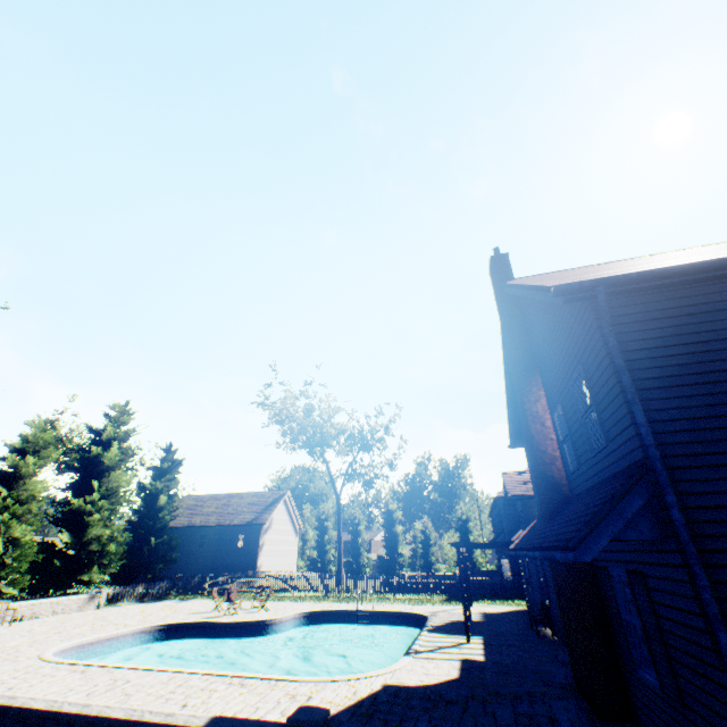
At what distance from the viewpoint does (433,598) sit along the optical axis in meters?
25.3

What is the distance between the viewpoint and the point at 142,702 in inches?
314

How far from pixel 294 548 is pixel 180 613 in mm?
31151

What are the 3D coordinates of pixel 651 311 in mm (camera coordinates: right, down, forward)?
(4731, -849, 5973)

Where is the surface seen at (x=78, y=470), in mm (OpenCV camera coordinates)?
(-20072, 7572, 25641)

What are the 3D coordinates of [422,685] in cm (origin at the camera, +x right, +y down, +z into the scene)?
(142, 779, 880)

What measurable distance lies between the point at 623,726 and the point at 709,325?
7333mm

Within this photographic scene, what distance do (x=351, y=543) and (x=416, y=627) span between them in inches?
1578

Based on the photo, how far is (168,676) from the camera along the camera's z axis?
9.66 metres

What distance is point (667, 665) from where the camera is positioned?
5.17 meters

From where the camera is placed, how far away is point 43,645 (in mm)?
13094

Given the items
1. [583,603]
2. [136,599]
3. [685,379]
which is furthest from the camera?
[136,599]

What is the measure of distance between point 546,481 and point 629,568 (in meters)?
3.31

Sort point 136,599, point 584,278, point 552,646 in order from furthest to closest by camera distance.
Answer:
1. point 136,599
2. point 552,646
3. point 584,278

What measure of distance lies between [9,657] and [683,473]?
61.8 feet

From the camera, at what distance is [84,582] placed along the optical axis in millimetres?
23844

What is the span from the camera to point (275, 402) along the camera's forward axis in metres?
44.0

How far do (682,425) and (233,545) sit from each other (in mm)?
45975

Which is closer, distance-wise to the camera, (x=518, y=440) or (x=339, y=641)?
(x=518, y=440)

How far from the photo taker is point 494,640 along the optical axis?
13.2 metres

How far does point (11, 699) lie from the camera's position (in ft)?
19.5

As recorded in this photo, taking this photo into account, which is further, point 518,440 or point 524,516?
point 524,516
